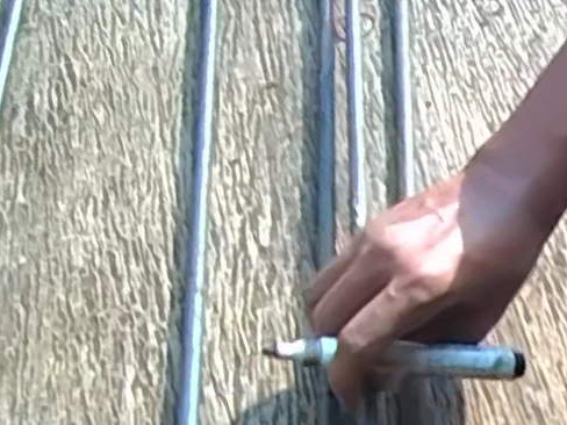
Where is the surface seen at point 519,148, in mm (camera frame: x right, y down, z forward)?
(115, -31, 385)

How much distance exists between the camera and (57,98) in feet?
1.876

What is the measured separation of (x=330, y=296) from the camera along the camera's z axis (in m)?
0.384

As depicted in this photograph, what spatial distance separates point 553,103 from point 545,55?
0.220 metres

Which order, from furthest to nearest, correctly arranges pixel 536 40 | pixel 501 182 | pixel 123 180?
pixel 536 40 > pixel 123 180 > pixel 501 182

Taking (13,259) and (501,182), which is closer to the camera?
(501,182)

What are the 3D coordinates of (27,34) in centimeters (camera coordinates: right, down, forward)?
(-19.8, -13.8, 61.1)

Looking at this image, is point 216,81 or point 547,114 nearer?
point 547,114

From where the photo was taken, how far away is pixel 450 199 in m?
0.396

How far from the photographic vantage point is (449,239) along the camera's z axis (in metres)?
0.367

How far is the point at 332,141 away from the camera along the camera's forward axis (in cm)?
53.9

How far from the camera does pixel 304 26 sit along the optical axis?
0.605 meters

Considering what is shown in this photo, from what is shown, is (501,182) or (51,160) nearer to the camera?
(501,182)

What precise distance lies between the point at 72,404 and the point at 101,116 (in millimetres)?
211

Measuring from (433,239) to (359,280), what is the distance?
0.040 m

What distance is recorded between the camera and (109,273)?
0.492m

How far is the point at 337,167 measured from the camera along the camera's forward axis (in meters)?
0.528

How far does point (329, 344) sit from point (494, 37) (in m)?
0.319

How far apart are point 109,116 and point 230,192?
0.367ft

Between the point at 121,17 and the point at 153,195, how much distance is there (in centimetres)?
17.1

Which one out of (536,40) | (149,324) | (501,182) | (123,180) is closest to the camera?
(501,182)

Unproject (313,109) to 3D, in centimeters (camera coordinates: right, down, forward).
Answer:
(2.1, -7.2, 55.7)

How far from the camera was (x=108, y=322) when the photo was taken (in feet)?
1.559
